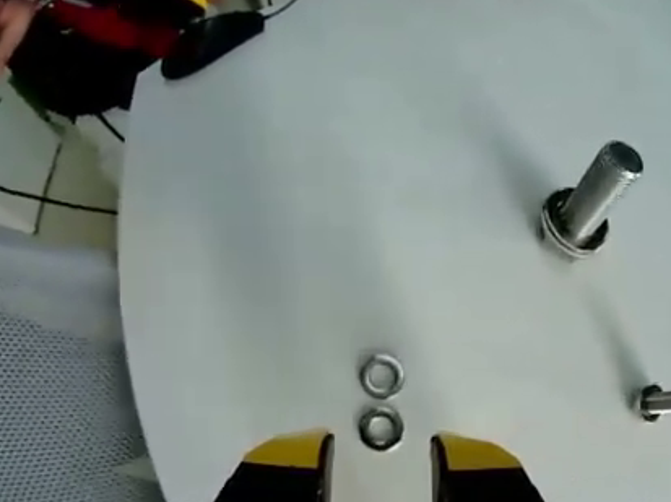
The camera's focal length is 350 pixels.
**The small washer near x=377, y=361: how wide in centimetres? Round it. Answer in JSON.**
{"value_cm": 2}

